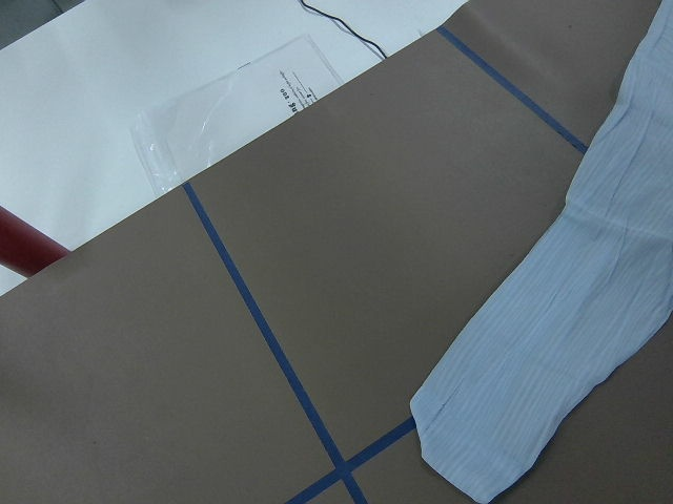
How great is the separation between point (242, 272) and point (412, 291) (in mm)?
195

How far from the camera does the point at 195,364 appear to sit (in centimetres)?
52.4

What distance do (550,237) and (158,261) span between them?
44.6cm

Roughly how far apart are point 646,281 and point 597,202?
0.312 ft

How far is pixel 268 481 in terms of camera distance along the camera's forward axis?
45.9 centimetres

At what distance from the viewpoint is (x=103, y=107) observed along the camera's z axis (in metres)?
0.88

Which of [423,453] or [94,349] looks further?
[94,349]

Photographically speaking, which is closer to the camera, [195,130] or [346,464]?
[346,464]

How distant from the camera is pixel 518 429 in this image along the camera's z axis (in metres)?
0.43

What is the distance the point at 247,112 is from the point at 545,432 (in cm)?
63.7

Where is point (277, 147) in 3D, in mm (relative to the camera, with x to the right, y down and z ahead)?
(-77, -139, 632)

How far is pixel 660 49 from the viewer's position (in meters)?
0.58

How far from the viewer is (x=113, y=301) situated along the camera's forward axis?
22.77 inches

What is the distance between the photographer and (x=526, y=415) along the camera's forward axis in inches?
17.27

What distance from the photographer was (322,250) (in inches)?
21.83

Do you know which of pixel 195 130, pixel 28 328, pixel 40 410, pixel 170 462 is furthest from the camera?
pixel 195 130

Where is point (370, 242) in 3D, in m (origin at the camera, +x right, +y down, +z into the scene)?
(0.038, -0.015, 0.547)

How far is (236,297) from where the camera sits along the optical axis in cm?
55.0

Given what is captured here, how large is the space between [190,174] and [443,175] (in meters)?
0.41

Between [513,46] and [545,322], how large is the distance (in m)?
0.37

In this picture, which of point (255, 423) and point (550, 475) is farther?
point (255, 423)

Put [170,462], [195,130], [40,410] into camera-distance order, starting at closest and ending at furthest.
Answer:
[170,462] < [40,410] < [195,130]

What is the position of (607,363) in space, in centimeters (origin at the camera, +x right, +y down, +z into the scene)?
(24.7, 10.0, 44.6)
